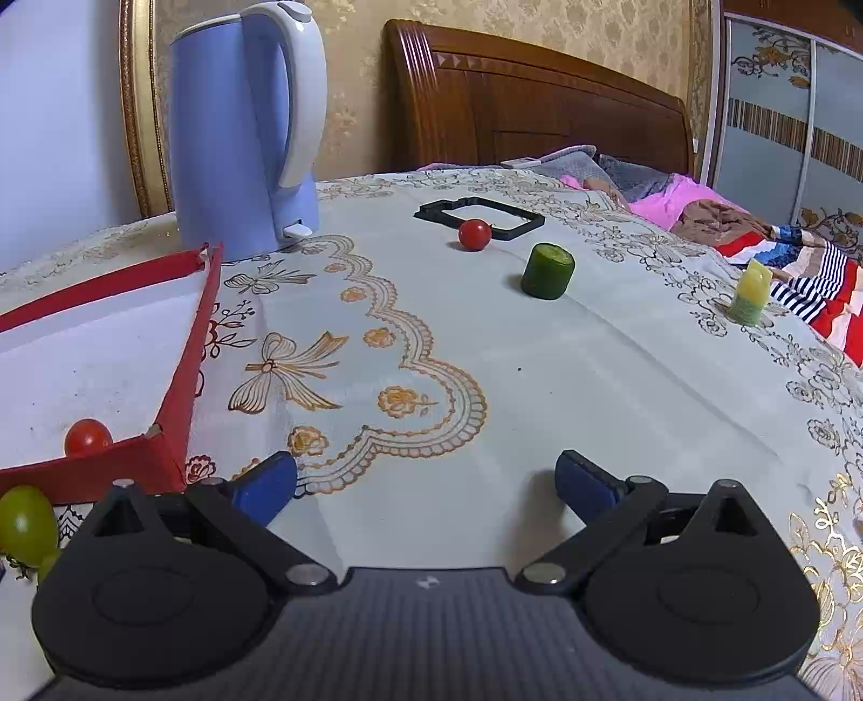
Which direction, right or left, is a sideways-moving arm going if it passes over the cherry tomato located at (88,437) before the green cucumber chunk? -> Right.
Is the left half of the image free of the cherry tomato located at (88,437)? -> No.
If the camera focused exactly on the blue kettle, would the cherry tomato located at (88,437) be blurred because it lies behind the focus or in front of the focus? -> In front of the focus.
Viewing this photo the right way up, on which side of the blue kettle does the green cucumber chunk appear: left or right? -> Right.
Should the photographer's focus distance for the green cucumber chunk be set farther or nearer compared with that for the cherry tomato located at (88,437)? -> Farther.
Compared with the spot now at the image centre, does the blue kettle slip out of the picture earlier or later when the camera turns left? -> Later.
